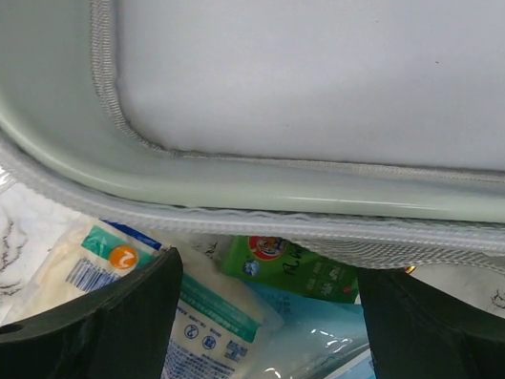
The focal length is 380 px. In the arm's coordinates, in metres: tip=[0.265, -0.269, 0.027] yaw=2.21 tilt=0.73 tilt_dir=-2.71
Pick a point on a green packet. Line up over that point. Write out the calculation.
Green packet: pixel (286, 268)
Spot straight below the gripper: (269, 257)
Offset right in the picture ~ 0.006 m
Offset up in the picture ~ -0.003 m
Picture right, in the arm's axes = (cos(yaw), sin(yaw)) = (cos(2.21), sin(2.21)) = (-0.597, 0.803)
Picture up, in the arm's axes = (-sin(yaw), cos(yaw)) = (-0.803, -0.597)
Move = offset right * picture right + offset up * picture up = 0.006 * (-0.597, 0.803) + (-0.003) * (-0.803, -0.597) = (-0.001, 0.007) m
New position = tip + move = (0.265, -0.269) + (-0.001, 0.007) = (0.264, -0.262) m
Distance to move = sqrt((-0.001)**2 + 0.007**2) = 0.007 m
Lined up already (within 0.02 m)? 0.007 < 0.02, so yes
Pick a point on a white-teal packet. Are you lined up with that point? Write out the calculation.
White-teal packet: pixel (201, 331)
Spot straight below the gripper: (269, 257)
Offset right in the picture ~ -0.028 m
Offset up in the picture ~ -0.031 m
Picture right, in the arm's axes = (cos(yaw), sin(yaw)) = (cos(2.21), sin(2.21)) = (-0.597, 0.803)
Picture up, in the arm's axes = (-sin(yaw), cos(yaw)) = (-0.803, -0.597)
Move = offset right * picture right + offset up * picture up = -0.028 * (-0.597, 0.803) + (-0.031) * (-0.803, -0.597) = (0.042, -0.004) m
New position = tip + move = (0.265, -0.269) + (0.042, -0.004) = (0.307, -0.273) m
Distance to move = sqrt(0.042**2 + (-0.004)**2) = 0.042 m
Lined up (within 0.02 m)? 0.042 >= 0.02, so no
